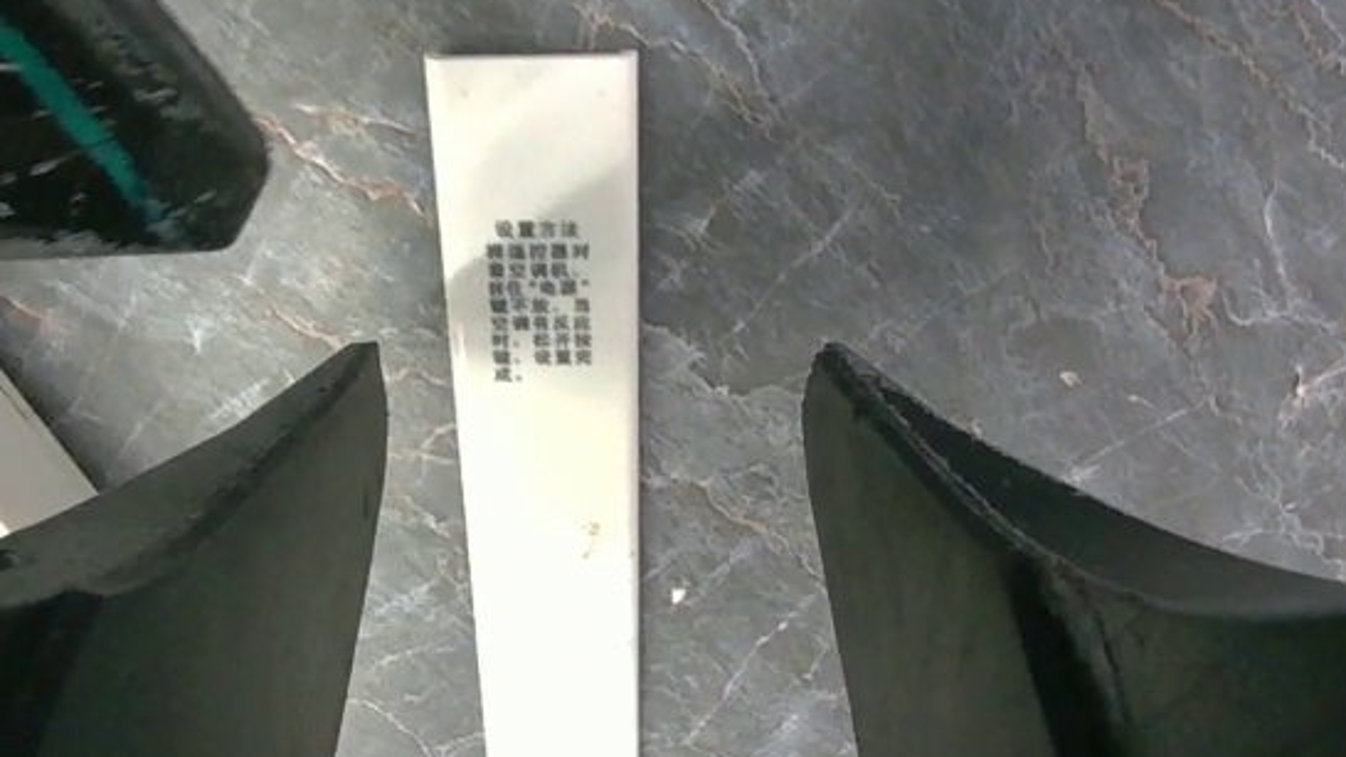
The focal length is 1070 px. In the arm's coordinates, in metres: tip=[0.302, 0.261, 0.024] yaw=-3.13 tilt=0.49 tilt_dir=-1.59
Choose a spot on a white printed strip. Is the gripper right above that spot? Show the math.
White printed strip: at (536, 117)
Spot straight below the gripper: (594, 319)
Offset right in the picture: about -0.009 m
Offset up in the picture: about 0.032 m
Picture right, in the arm's axes = (cos(yaw), sin(yaw)) = (cos(-3.13), sin(-3.13)) = (-1.000, -0.012)
Picture up, in the arm's axes = (-sin(yaw), cos(yaw)) = (0.012, -1.000)
Move = offset right * picture right + offset up * picture up = -0.009 * (-1.000, -0.012) + 0.032 * (0.012, -1.000) = (0.009, -0.032) m
Goal = tip + move = (0.302, 0.261) + (0.009, -0.032) = (0.311, 0.229) m
Distance to move = sqrt(0.009^2 + (-0.032)^2) = 0.033 m
Lined up (within 0.02 m)? 0.033 >= 0.02, so no
